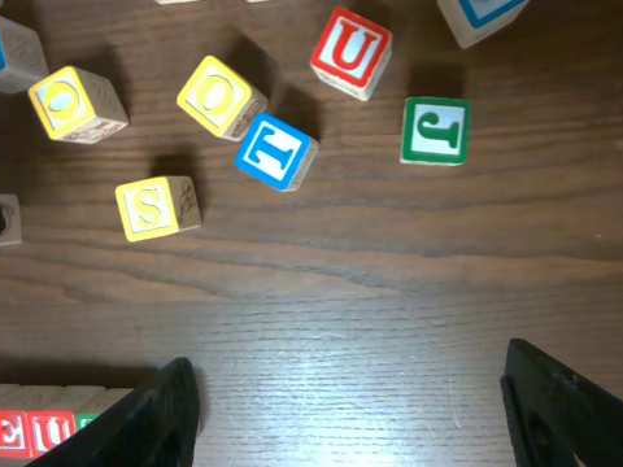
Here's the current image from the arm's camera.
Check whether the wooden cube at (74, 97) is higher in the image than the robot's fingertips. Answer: Yes.
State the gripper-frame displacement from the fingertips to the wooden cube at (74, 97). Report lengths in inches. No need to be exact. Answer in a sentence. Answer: Head 5 inches to the left, 2 inches up and 6 inches forward.
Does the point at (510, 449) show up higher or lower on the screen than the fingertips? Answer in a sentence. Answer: The point at (510, 449) is lower in the frame.
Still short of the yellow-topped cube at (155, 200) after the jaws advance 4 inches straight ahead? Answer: Yes
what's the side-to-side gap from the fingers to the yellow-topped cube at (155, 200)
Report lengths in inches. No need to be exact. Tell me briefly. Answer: Close to 4 inches to the left.
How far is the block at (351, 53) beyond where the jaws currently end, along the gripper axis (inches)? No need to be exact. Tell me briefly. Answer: Around 6 inches to go.
